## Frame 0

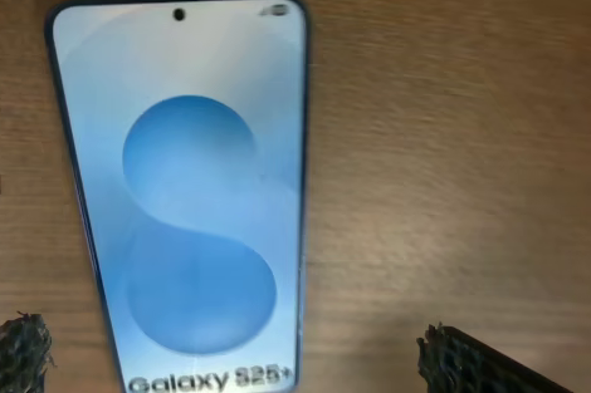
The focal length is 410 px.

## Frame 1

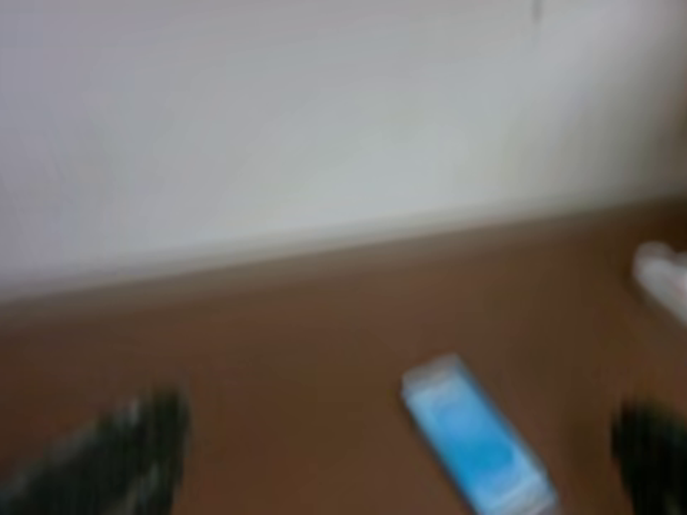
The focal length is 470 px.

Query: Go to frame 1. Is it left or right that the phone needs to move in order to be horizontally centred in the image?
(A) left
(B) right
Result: A
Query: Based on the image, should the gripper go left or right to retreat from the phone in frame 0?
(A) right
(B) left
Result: A
